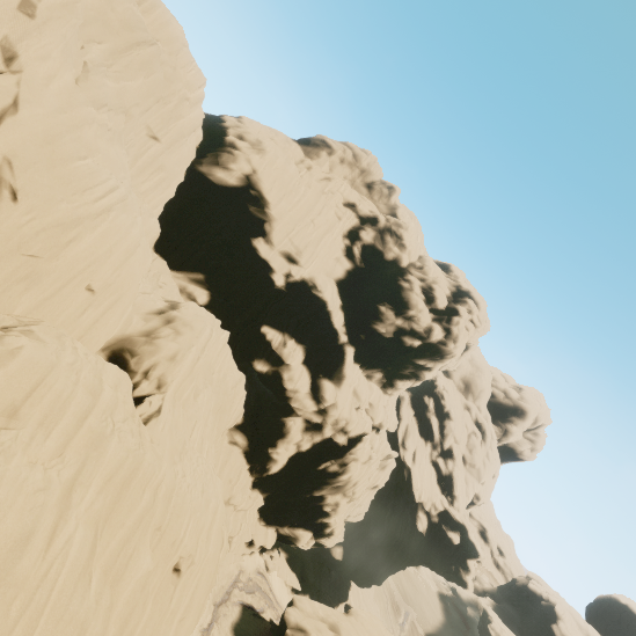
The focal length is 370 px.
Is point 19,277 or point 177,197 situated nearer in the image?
point 19,277

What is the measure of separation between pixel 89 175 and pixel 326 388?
88.5 feet

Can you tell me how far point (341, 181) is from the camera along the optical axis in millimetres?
44453

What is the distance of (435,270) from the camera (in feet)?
150

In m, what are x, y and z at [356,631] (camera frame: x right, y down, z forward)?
(3.10, 25.10, 30.60)

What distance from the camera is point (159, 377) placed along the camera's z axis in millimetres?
21114

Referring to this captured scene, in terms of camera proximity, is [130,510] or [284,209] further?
[284,209]

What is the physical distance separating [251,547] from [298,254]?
28600 mm

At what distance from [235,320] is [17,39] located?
2583cm

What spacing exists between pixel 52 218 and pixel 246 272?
74.2 ft

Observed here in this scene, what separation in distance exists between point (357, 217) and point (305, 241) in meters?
9.55

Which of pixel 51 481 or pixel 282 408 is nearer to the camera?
pixel 51 481

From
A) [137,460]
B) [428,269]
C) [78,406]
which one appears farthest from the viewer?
[428,269]

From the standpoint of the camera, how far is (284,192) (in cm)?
3600

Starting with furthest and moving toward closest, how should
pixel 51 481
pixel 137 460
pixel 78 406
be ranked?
pixel 137 460 > pixel 78 406 > pixel 51 481

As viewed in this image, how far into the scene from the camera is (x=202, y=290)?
34995mm

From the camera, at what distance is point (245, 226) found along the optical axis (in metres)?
35.4

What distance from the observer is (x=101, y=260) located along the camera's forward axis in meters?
15.9

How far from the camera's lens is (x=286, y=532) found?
127ft

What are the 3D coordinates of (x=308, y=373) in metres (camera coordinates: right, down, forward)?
(-0.89, 5.51, 37.47)

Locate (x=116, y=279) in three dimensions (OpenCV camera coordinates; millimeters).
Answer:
(-9139, -1772, 16875)

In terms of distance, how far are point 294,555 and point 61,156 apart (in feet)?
162

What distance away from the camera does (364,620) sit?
107ft
